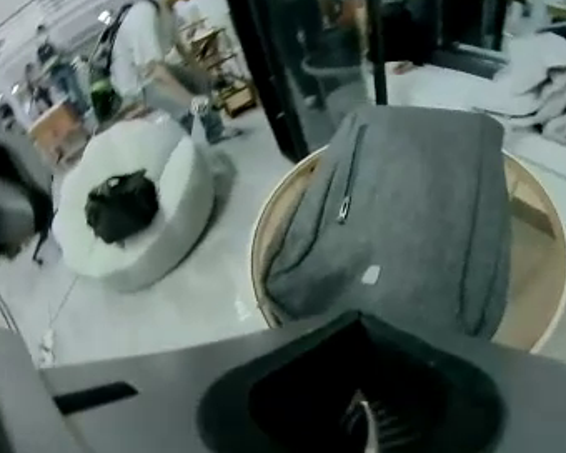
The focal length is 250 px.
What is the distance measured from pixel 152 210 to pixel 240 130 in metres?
0.93

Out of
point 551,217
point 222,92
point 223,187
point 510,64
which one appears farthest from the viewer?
point 222,92

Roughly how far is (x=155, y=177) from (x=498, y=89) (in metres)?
1.50

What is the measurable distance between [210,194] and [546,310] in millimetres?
1382

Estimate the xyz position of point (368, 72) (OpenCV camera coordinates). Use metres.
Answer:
(0.248, -0.496, 0.679)

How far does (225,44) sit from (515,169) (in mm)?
2259

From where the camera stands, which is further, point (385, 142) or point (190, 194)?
point (190, 194)

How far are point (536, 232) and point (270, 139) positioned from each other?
1487 millimetres

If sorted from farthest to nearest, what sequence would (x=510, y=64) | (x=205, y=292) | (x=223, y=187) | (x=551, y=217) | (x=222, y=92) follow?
(x=222, y=92)
(x=223, y=187)
(x=205, y=292)
(x=510, y=64)
(x=551, y=217)

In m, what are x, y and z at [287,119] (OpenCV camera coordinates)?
(0.000, -0.379, 0.863)

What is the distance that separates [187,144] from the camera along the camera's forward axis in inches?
52.29

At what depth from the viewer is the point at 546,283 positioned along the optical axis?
0.25 metres

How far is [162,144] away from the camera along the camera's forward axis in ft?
4.33

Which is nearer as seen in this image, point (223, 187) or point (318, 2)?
point (318, 2)

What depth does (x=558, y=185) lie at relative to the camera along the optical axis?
1.450 feet

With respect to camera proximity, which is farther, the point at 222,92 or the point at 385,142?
the point at 222,92

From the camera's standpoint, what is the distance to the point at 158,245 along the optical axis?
110.9 cm

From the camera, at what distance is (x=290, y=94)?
0.79m

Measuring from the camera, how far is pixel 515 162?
35.7 centimetres

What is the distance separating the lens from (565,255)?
0.760 feet

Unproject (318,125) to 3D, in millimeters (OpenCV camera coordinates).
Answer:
(119, -374, 888)

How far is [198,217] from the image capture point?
1243 mm

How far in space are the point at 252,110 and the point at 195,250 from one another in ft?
4.09
